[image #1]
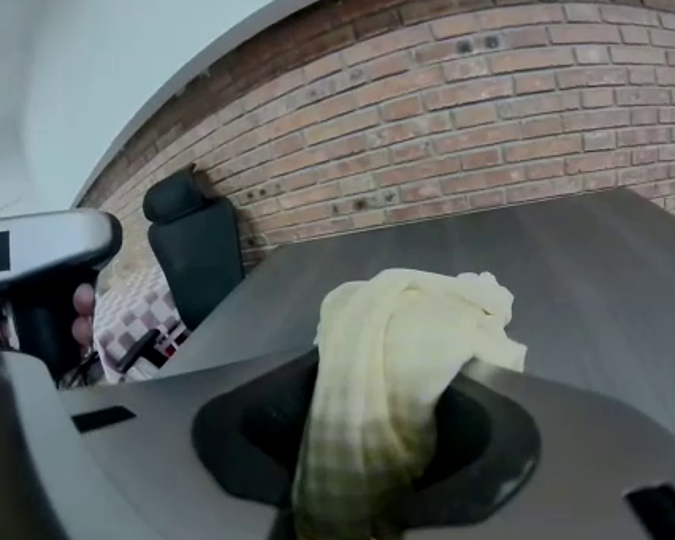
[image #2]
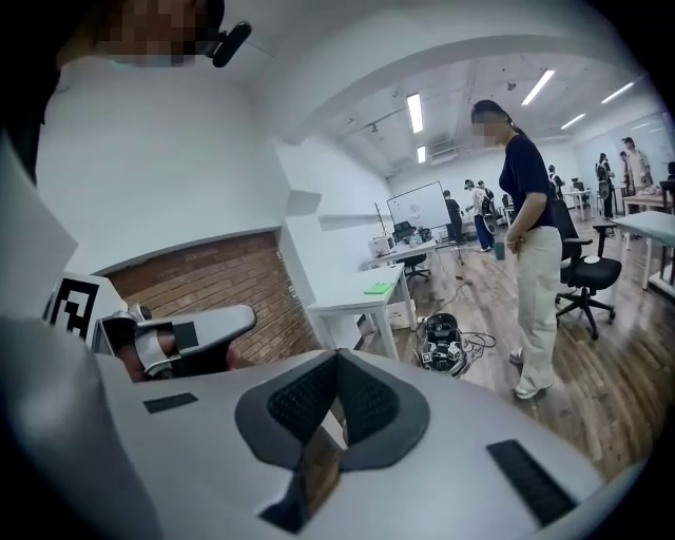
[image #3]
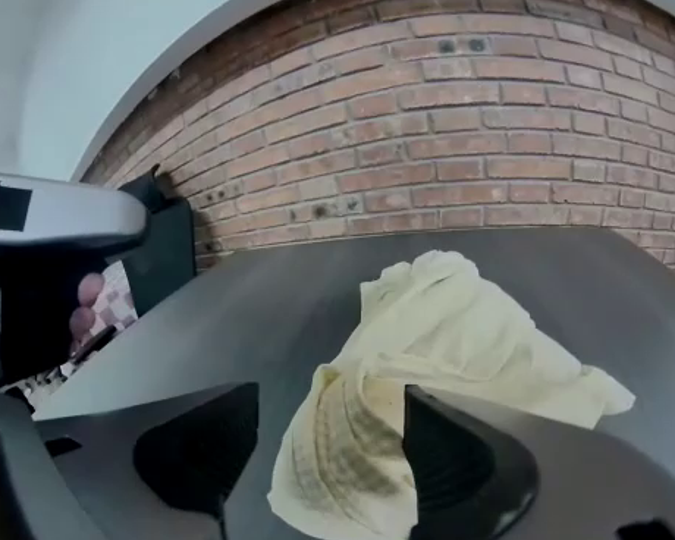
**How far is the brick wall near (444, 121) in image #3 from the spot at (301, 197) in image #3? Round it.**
40 cm

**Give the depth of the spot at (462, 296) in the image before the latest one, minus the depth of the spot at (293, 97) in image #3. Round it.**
120 cm

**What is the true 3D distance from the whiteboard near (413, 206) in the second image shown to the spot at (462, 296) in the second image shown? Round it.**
203 cm

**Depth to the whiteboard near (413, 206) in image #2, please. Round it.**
288 cm

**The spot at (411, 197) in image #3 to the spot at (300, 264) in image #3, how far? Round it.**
31 cm

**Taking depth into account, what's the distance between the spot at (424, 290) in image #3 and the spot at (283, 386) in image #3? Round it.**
17 cm

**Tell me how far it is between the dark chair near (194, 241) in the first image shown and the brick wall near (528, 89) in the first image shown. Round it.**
115 cm

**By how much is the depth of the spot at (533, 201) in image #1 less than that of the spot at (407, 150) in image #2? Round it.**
306 cm

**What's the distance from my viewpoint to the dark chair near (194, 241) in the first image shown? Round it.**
85 cm

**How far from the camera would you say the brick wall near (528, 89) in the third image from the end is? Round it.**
36 cm

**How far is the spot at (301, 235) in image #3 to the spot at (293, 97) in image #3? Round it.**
37 cm

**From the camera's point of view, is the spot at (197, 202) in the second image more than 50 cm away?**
yes

